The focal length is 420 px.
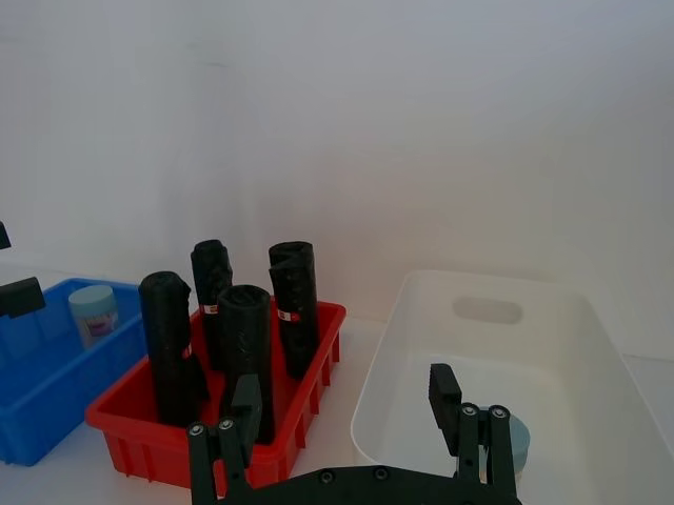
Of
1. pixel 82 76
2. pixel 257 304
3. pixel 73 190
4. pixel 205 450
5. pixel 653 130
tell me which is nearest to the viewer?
pixel 205 450

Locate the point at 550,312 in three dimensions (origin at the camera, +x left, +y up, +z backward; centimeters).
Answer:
(-24.1, -6.7, -46.3)

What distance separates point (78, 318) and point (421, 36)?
1.729 feet

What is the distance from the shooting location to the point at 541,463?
373 mm

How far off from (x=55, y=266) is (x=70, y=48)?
39.1cm

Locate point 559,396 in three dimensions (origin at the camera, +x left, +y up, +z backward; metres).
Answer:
(-0.241, -0.154, -0.442)

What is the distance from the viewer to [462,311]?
50.0 centimetres

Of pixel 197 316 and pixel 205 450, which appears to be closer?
pixel 205 450

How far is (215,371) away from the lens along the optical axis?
501 mm

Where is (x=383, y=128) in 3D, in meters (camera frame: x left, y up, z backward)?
(-0.060, 0.154, -0.515)

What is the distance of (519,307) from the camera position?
478 mm

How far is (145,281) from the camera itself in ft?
1.201

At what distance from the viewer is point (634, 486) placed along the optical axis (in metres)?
0.288

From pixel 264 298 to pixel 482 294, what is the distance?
0.903 feet

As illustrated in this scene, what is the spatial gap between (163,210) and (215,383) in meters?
0.308

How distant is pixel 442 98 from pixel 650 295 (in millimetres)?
345

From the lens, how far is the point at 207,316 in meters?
0.470

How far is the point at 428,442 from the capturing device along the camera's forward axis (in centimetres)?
40.0

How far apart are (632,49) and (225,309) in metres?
0.470

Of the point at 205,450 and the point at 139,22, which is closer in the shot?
the point at 205,450

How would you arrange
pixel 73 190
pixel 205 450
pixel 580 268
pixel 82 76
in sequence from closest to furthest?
pixel 205 450
pixel 580 268
pixel 82 76
pixel 73 190

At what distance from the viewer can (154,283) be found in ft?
1.186

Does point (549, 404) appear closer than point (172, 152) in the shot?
Yes
